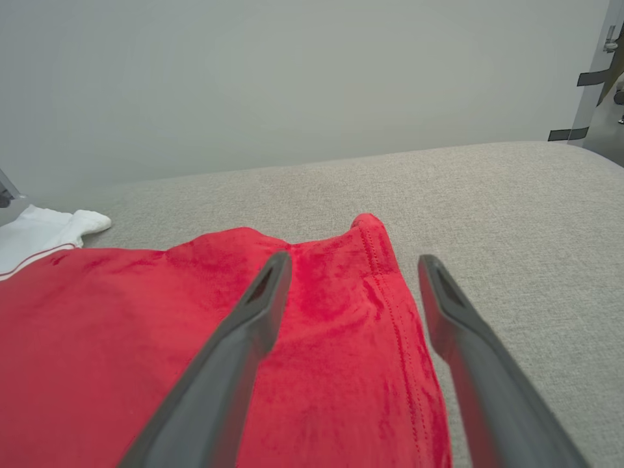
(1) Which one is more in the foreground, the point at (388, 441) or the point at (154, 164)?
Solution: the point at (388, 441)
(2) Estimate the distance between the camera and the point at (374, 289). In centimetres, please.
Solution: 20.2 centimetres
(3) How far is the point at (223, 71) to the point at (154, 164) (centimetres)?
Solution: 26.1 centimetres
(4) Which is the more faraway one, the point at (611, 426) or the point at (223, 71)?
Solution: the point at (223, 71)
